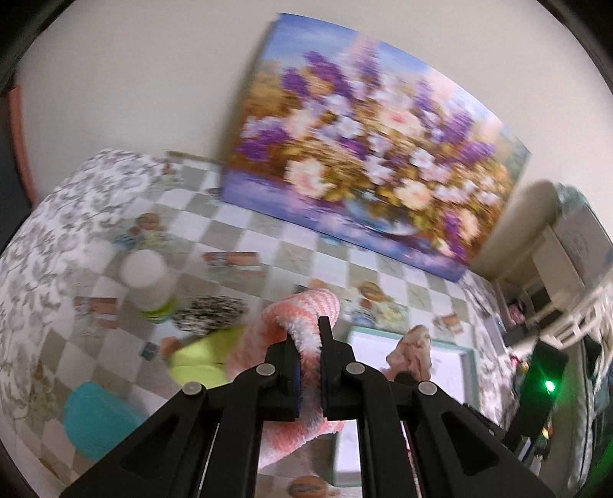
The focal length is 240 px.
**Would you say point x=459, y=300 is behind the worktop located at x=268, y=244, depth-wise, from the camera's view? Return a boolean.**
True

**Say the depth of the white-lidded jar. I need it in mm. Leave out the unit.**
207

